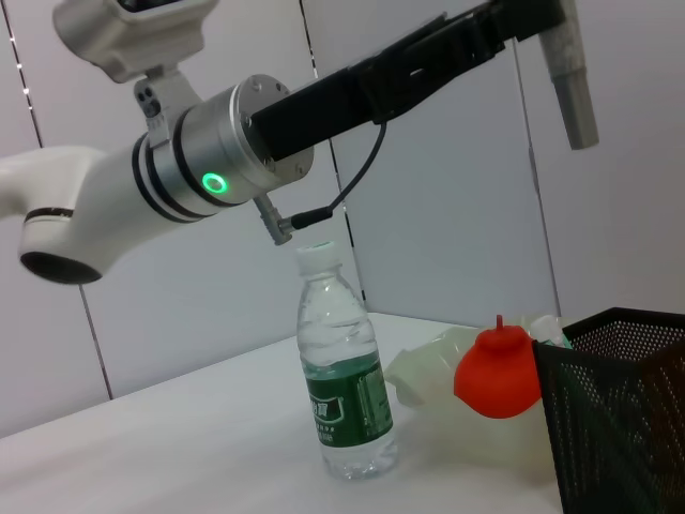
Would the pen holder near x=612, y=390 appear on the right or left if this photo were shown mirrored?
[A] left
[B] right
[A]

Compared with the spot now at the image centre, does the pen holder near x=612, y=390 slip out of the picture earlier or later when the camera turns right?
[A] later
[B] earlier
[A]

